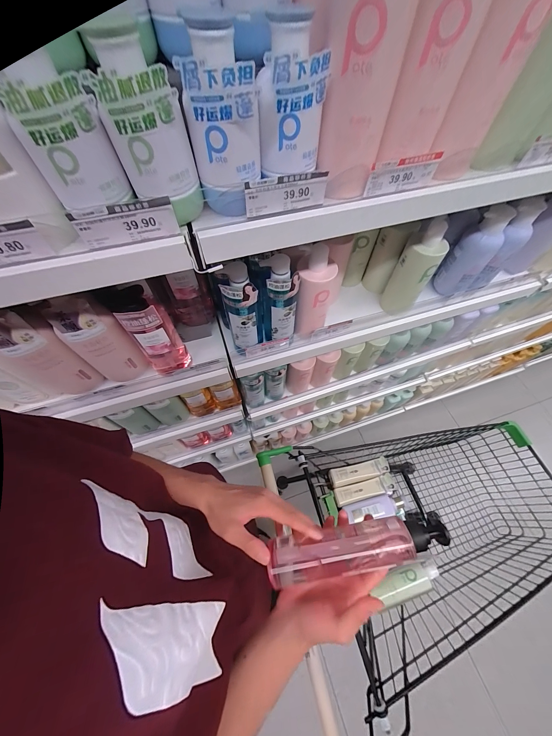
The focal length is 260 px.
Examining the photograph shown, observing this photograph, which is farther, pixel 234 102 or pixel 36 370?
pixel 36 370

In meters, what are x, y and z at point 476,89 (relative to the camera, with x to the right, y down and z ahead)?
(0.225, -0.311, 0.289)

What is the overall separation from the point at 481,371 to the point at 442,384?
25.4 centimetres

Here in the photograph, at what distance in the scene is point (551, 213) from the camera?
24.20 inches

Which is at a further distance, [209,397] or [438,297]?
[209,397]

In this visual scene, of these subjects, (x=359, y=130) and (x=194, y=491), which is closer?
(x=359, y=130)

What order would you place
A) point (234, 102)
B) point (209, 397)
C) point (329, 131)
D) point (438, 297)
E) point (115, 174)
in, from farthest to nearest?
point (209, 397)
point (438, 297)
point (329, 131)
point (115, 174)
point (234, 102)

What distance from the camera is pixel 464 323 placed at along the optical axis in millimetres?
843

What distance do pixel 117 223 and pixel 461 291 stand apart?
0.75m

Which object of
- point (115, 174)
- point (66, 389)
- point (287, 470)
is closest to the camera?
point (115, 174)

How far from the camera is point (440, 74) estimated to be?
10.56 inches

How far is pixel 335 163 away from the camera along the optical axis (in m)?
0.30

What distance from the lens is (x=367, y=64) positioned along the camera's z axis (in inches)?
9.45

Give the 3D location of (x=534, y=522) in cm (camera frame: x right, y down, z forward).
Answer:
(82.4, 49.3, 82.2)

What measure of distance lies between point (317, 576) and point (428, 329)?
0.76m

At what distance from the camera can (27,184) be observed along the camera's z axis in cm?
23.7

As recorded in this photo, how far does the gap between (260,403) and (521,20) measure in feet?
2.54

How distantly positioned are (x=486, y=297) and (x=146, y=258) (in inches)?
32.51

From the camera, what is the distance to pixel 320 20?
236 mm

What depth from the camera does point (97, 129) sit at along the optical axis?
22.9 centimetres

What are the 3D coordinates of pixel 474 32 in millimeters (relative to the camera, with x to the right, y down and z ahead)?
(192, -325, 250)

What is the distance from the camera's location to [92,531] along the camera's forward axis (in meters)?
0.24

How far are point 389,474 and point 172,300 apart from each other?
37.12 inches
